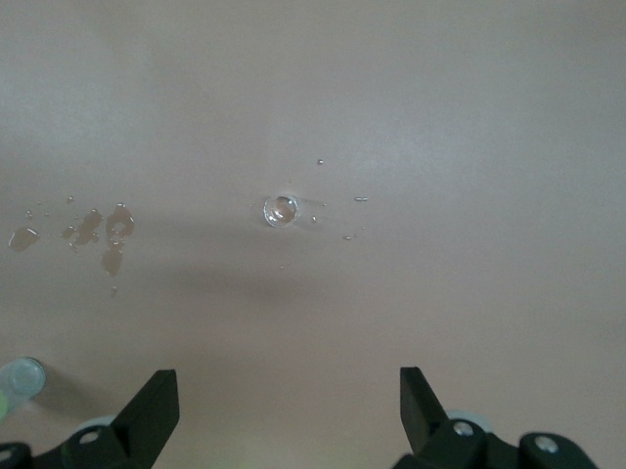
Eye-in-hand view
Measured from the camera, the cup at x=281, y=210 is 62.5cm away.
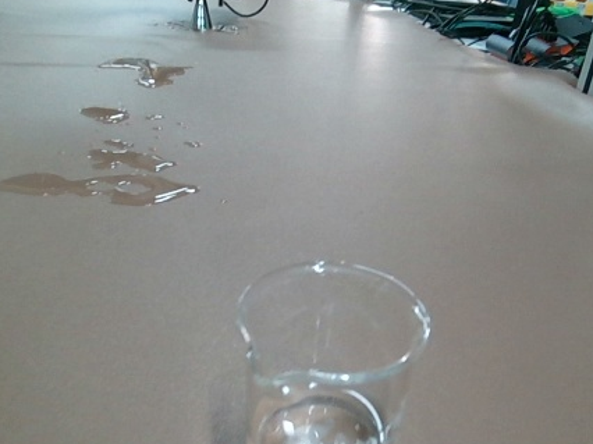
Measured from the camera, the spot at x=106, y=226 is 31.4cm away.
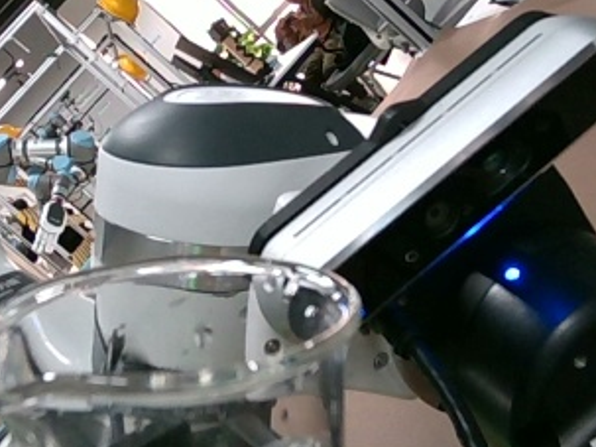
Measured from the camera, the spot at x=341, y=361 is 11.4cm away.
